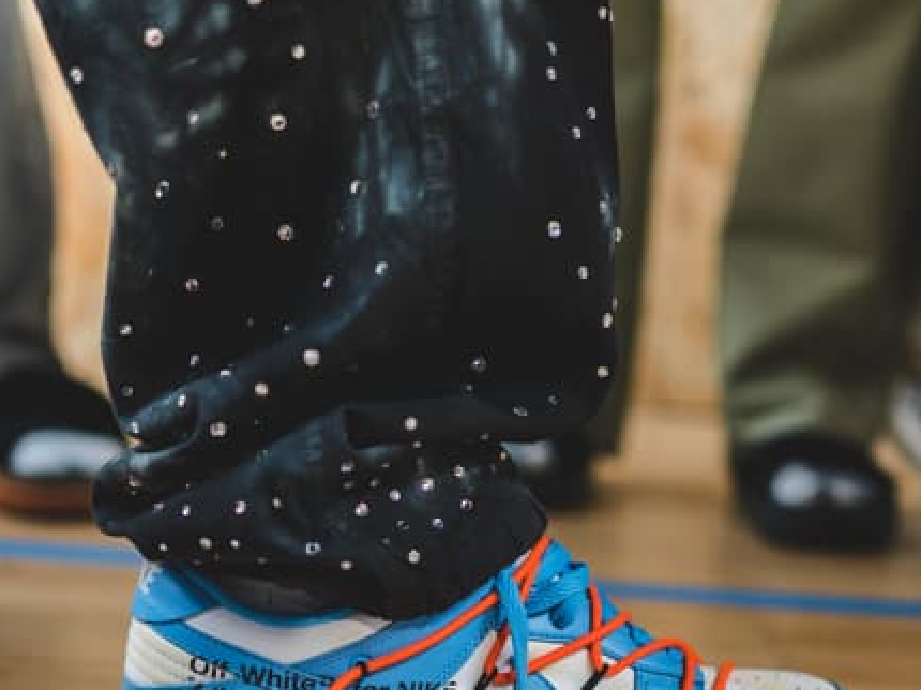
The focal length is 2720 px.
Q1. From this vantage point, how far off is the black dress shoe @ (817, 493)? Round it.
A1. 184 centimetres.

